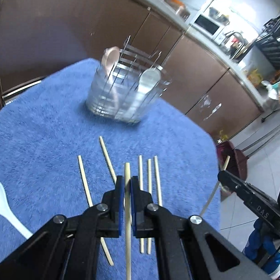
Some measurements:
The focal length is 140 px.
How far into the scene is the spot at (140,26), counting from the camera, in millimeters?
469 mm
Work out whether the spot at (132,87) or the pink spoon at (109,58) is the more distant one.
The spot at (132,87)
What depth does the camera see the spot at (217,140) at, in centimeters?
104 cm
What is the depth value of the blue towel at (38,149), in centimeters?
19 cm
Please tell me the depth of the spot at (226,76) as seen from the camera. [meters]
0.85 m
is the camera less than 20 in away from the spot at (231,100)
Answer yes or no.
No
